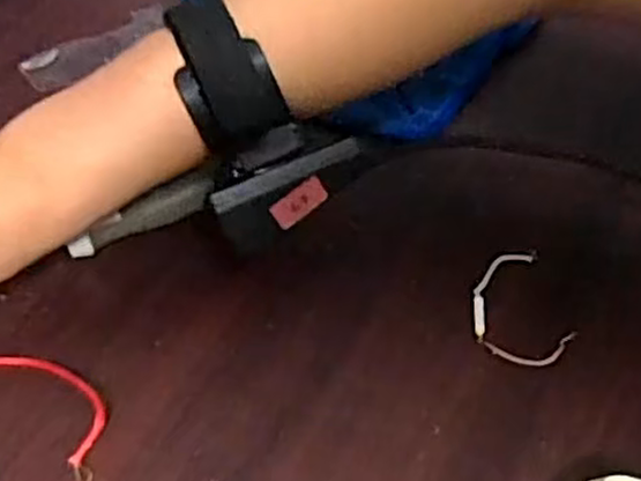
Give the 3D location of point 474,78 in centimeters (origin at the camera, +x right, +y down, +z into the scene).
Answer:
(8.3, -8.7, 44.0)

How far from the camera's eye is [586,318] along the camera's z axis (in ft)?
1.147

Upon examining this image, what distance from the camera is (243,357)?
33.2 cm

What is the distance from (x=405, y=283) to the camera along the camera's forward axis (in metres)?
0.355

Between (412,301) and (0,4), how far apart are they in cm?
31.5

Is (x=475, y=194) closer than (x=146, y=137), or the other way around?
(x=146, y=137)

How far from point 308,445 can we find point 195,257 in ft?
0.333

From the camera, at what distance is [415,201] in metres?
0.369

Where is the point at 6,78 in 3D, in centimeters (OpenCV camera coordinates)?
(-16.9, -8.7, 45.7)

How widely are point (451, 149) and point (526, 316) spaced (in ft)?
0.273

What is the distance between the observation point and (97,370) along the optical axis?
326 mm

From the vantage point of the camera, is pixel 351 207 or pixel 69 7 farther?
pixel 69 7

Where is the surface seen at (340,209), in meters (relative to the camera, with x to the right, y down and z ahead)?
(0.009, -0.013, 0.365)

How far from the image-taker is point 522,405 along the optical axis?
1.048ft

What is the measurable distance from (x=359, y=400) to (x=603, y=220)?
0.149 m

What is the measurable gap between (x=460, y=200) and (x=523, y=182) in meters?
0.032

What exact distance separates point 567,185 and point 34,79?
0.927 feet

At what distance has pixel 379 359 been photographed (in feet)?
1.091

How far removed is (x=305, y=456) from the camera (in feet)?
0.997

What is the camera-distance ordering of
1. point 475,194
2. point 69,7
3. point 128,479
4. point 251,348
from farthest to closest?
point 69,7, point 475,194, point 251,348, point 128,479

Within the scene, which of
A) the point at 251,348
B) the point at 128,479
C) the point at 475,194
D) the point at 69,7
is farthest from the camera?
the point at 69,7

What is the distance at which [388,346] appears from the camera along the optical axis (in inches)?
13.23
